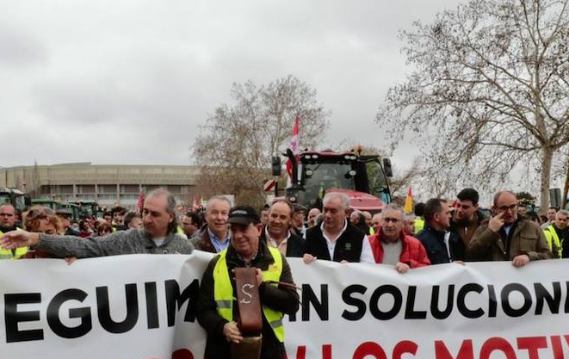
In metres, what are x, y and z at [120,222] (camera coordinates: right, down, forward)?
(-3.65, 0.97, 12.77)

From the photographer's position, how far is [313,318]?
14.2ft

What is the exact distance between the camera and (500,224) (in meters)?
5.14

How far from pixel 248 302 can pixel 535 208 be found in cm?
2745

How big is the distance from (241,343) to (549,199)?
27075 mm

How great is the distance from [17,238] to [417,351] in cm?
297

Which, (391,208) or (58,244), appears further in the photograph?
(391,208)

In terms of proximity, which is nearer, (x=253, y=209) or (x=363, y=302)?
(x=253, y=209)

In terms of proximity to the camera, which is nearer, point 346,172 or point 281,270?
point 281,270

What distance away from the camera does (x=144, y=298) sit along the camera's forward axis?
3.56m

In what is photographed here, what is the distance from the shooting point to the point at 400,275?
4.54m

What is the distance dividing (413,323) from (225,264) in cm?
183

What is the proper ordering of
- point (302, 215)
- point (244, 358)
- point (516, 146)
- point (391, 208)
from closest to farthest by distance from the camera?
1. point (244, 358)
2. point (391, 208)
3. point (302, 215)
4. point (516, 146)

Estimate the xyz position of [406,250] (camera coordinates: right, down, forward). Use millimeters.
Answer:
(1064, 638, 5253)

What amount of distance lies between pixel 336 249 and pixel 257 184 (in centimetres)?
4504

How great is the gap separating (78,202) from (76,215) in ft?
20.6

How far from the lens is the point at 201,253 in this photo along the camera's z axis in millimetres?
3798

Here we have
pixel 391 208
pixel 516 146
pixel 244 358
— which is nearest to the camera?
pixel 244 358

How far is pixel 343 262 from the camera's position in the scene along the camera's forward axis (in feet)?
14.7

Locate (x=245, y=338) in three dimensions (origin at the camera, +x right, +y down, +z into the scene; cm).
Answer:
(-22, 88, 318)

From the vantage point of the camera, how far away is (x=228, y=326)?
10.4ft

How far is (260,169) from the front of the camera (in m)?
50.2

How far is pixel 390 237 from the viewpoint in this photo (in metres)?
5.33
